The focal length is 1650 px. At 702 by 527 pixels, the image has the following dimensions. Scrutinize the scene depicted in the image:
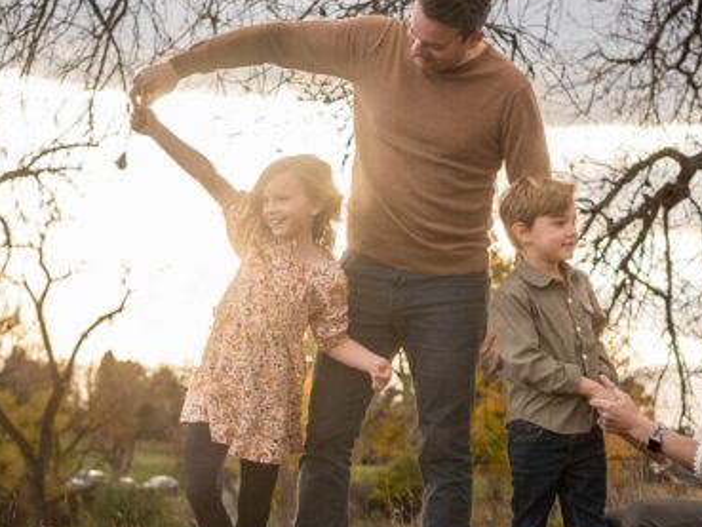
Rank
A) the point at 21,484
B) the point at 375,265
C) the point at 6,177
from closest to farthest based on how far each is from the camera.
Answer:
the point at 375,265, the point at 6,177, the point at 21,484

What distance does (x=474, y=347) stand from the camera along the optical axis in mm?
6124

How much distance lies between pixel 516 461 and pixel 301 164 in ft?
4.46

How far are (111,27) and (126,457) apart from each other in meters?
26.5

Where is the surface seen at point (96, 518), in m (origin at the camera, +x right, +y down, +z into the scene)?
(-4.12, 4.13, 26.57)

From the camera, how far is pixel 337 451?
20.0 feet

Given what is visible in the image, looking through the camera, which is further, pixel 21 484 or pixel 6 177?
pixel 21 484

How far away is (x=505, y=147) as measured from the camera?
5979 mm

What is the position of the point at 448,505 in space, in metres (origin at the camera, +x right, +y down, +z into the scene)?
(0.36, 0.89, 6.09)

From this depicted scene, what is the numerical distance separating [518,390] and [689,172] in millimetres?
4566

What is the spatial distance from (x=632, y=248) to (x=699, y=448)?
4428 millimetres

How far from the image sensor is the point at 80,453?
30.6 meters

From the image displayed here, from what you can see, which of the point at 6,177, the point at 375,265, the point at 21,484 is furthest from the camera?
the point at 21,484

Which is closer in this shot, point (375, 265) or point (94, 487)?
point (375, 265)

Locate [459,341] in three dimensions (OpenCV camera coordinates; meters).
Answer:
(0.40, 0.29, 6.05)

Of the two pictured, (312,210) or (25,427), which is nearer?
(312,210)

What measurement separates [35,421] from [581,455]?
1011 inches

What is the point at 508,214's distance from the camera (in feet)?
19.1

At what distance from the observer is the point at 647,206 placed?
997cm

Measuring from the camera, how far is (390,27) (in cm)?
605

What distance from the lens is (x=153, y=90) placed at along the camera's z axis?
6.02 meters

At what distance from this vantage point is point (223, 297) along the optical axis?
623 cm

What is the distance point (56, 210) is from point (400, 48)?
916 centimetres
